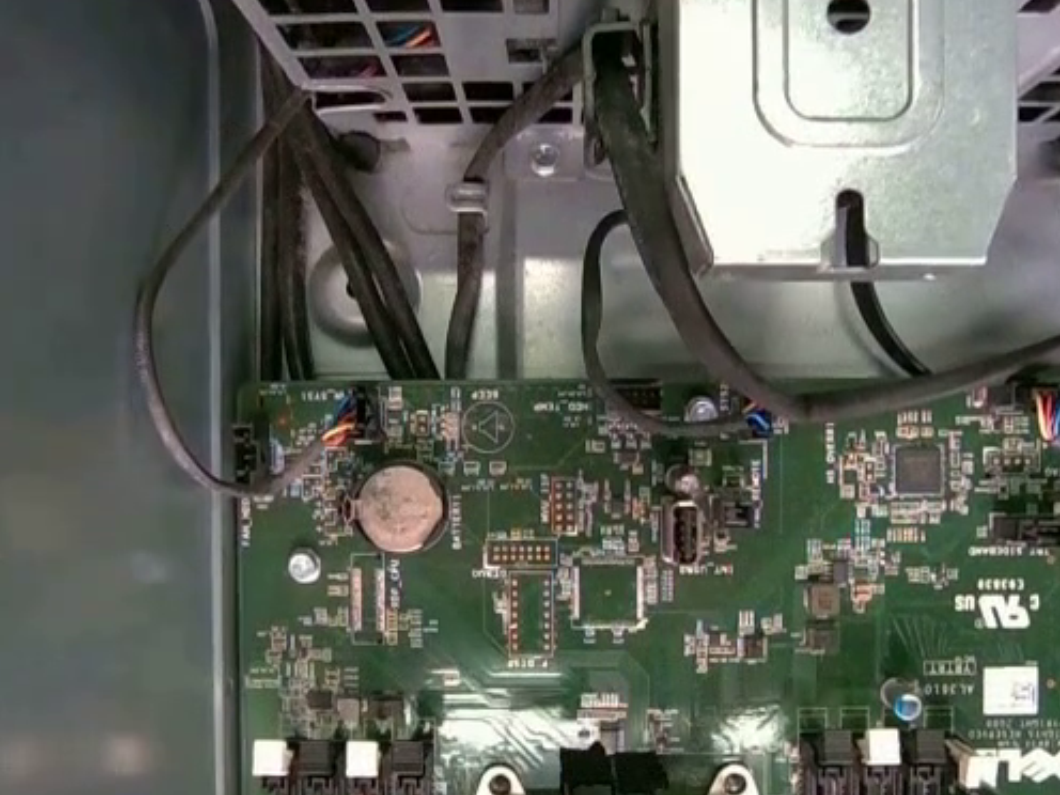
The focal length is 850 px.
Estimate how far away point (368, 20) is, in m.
0.155
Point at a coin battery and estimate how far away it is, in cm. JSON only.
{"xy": [398, 507], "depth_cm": 19.5}
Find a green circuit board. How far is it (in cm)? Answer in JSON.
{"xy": [774, 575], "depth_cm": 20.0}
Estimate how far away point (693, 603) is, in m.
0.201
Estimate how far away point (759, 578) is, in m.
0.200
